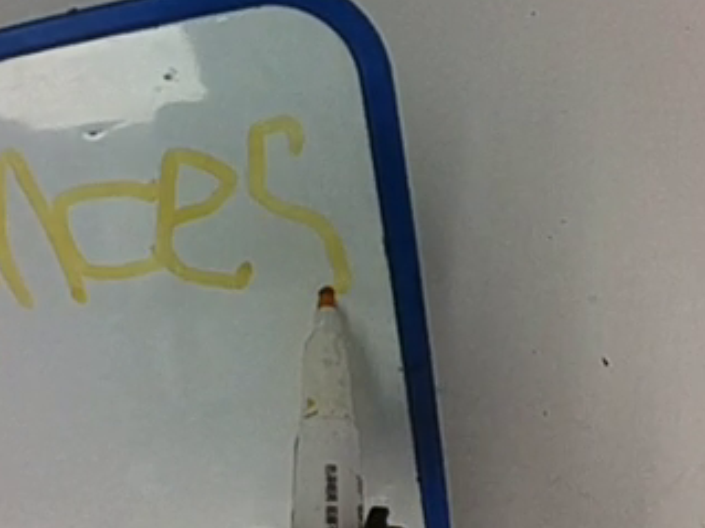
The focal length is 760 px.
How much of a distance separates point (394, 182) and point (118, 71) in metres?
0.050

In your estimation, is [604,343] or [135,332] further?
[604,343]

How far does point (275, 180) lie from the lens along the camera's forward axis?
0.419ft

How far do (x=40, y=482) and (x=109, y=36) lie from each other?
0.097m

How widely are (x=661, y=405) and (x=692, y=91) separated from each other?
0.166 metres

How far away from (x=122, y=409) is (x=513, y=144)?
0.798 ft

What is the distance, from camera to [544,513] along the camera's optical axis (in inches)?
9.91

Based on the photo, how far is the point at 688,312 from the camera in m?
0.285

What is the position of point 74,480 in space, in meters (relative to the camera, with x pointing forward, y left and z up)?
(0.153, 0.059, -0.048)

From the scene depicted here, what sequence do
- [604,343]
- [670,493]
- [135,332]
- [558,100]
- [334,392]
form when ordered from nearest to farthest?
1. [334,392]
2. [135,332]
3. [670,493]
4. [604,343]
5. [558,100]

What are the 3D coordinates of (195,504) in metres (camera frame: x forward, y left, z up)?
(0.155, 0.033, -0.052)

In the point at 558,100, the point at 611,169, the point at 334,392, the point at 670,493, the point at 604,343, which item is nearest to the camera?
the point at 334,392

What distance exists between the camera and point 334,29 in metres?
0.118

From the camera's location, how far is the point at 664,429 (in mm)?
262

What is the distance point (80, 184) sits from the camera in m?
0.128

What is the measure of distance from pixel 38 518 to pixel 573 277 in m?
0.220

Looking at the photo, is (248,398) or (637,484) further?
(637,484)

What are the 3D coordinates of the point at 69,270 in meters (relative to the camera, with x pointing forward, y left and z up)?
(0.134, 0.052, -0.002)

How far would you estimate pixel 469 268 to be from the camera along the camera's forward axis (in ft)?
1.011

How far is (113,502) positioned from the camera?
0.155 m

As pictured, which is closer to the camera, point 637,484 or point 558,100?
point 637,484

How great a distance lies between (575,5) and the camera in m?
0.388

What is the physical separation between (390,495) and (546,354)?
14.7 cm
